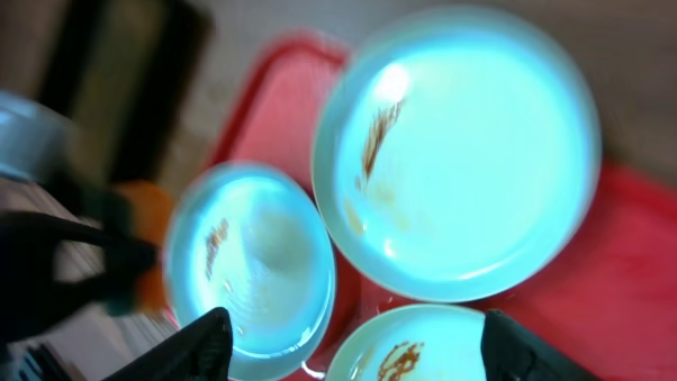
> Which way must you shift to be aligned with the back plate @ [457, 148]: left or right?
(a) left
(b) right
b
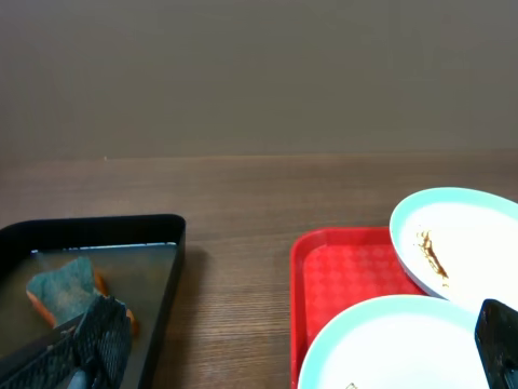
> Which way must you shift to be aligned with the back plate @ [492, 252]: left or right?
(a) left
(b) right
b
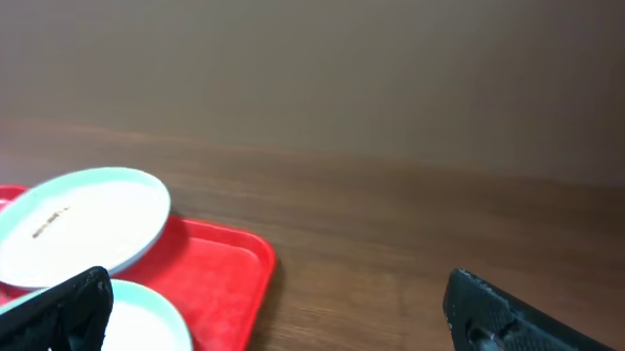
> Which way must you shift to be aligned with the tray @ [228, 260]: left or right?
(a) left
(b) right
a
